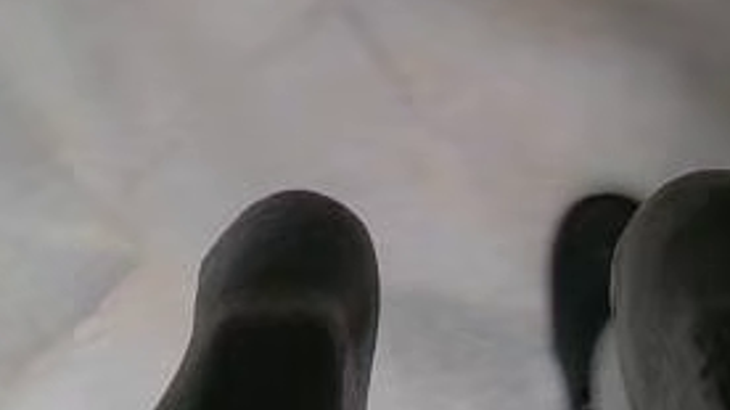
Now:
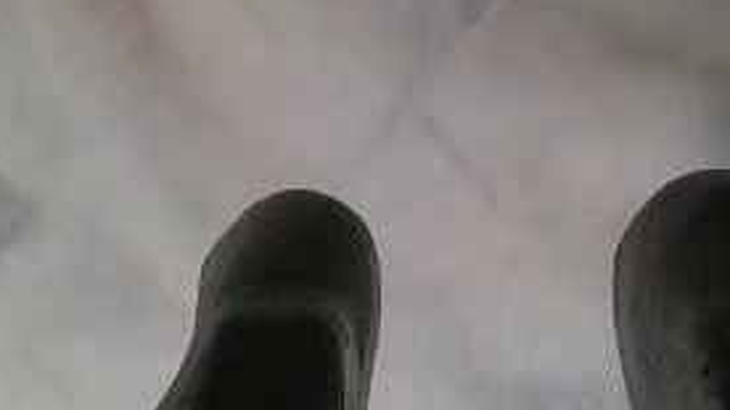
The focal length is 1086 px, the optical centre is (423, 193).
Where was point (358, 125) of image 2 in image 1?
[284, 9]
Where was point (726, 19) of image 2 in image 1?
out of view
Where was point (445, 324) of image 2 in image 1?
hidden
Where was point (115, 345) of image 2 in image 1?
[5, 197]
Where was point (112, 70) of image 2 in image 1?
out of view
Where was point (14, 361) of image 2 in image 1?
out of view
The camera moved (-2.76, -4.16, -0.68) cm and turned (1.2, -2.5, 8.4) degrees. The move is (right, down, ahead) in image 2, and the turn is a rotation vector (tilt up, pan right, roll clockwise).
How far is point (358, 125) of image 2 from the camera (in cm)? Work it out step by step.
Same point in image 1: (284, 9)
Lens distortion: small
With the camera's turn undone = (284, 9) rotated by (-1.2, 2.5, -8.4) degrees = (309, 52)
Disparity in y = 52 − 125 = -73 px
Pixels from centre = 52 − 193 = -141 px
Depth = (focal length × move down − pixels from centre × move ahead) ÷ disparity = (1086 × (-4.16) − (-141) × (-0.68)) ÷ (-73) = (-4517.76 − 95.88) ÷ (-73) = -4613.64 ÷ (-73) = 63.2 cm
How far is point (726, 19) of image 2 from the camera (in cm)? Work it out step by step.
Same point in image 1: out of view, so can't triangulate
Depth ≈ 59.6 cm
